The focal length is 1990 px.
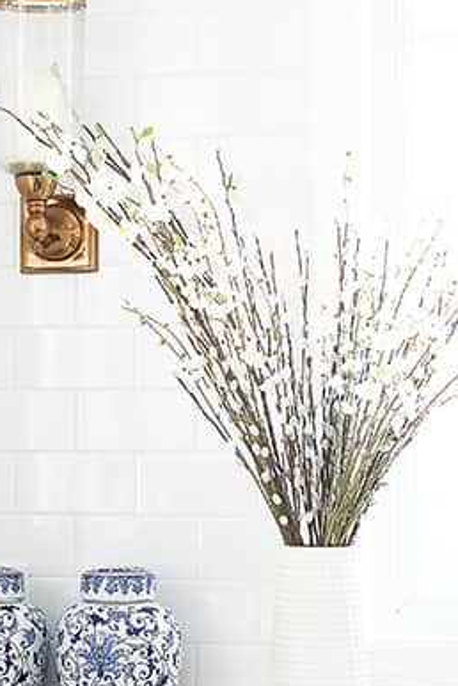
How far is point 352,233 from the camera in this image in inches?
125

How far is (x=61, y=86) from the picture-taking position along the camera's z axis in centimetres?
321

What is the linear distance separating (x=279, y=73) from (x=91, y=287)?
0.48 m

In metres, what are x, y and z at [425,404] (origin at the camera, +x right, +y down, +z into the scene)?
(0.30, 0.09, 3.04)

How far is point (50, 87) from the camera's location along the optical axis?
3208 mm

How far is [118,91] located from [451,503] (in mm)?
887

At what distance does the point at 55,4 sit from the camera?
319 centimetres

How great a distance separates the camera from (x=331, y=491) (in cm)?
304

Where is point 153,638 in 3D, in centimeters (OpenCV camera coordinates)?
(-12, 46, 312)

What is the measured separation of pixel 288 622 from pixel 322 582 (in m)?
0.08

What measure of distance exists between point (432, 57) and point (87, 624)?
1.10 metres

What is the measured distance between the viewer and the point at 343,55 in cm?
324

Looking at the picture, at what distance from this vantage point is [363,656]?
305 centimetres

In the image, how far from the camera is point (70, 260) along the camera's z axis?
333 centimetres

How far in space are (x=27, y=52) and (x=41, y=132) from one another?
141 millimetres

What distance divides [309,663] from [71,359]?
683 millimetres

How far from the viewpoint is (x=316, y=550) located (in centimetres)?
305

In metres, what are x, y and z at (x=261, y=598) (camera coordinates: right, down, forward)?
(0.05, 0.42, 3.26)
